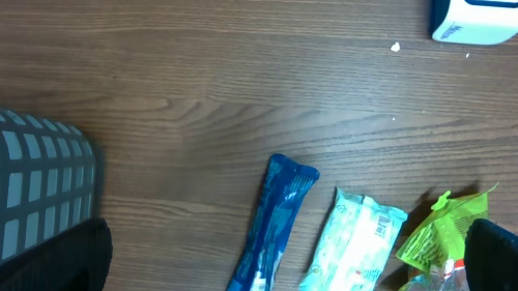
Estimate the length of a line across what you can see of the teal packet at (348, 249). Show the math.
Actual span: about 7.9 cm
Edge pixels: (318, 238), (386, 264)
Span in the image = sqrt((386 - 318)^2 + (264 - 238)^2) = 73 px
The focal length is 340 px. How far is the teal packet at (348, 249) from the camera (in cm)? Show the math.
Depth = focal length * actual span / span in the image = 340 * 7.9 / 73 = 36.8 cm
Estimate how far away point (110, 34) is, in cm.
42.4
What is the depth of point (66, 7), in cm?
42.8
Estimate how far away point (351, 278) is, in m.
0.368
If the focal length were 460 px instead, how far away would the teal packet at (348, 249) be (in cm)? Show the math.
Depth = focal length * actual span / span in the image = 460 * 7.9 / 73 = 49.8 cm
